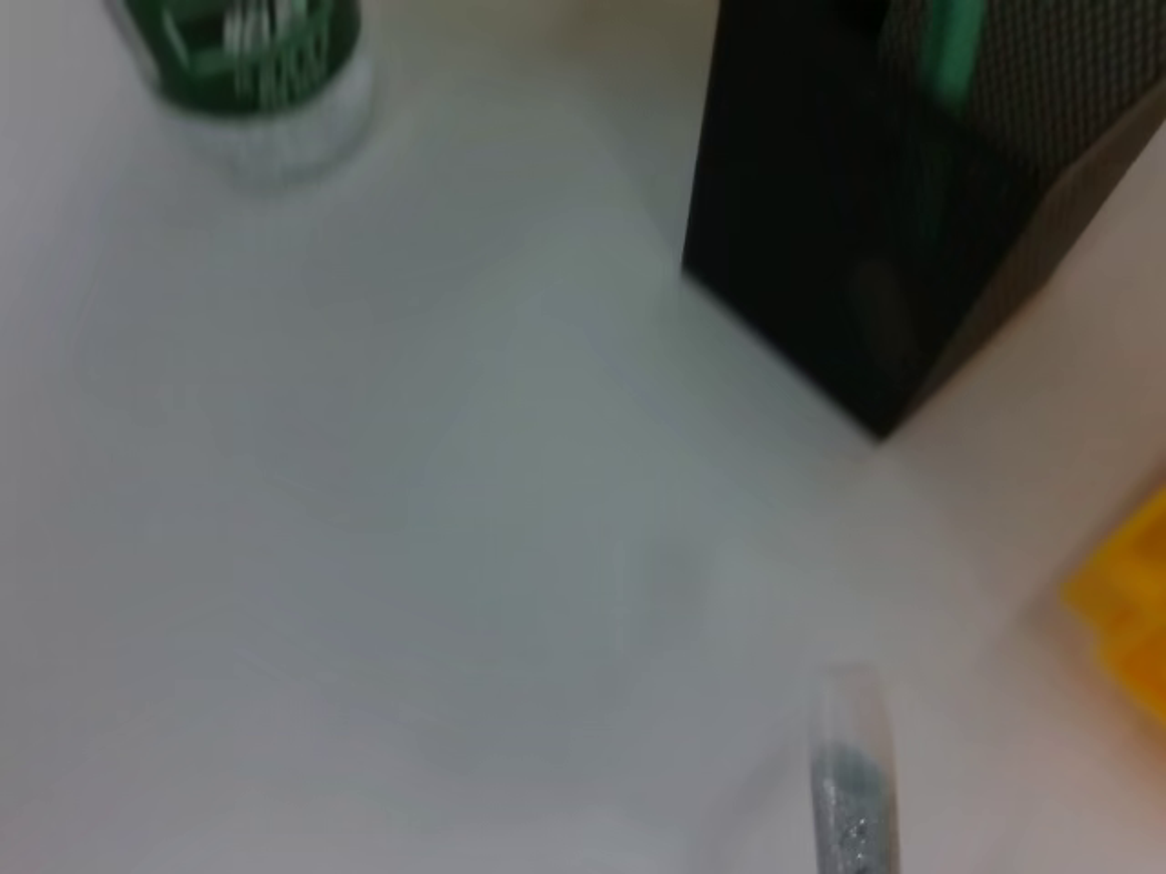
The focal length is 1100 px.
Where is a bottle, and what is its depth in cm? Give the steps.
Location: (261, 81)
Edges: (153, 92), (372, 92)
Apparent span = 372 - 153 = 219 px
Real span ≈ 5.7 cm
Distance from the camera = focal length · real span / apparent span = 1100 · 5.7 / 219 = 28.6 cm
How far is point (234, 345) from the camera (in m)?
0.290
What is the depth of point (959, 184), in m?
0.190
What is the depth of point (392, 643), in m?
0.261
